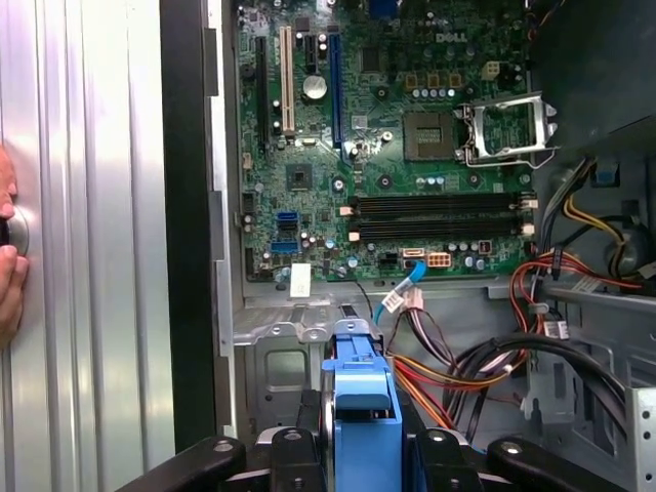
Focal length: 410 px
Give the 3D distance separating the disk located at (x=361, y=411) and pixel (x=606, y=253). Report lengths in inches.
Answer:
approximately 13.4 inches
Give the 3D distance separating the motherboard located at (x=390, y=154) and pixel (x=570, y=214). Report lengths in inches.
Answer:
approximately 6.0 inches
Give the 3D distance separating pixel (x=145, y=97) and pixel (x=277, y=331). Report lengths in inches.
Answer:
approximately 10.9 inches
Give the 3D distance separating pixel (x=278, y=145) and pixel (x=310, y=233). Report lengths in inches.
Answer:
approximately 3.1 inches
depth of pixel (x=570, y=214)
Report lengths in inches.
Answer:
approximately 12.5 inches
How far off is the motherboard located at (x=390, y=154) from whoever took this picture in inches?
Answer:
approximately 13.7 inches
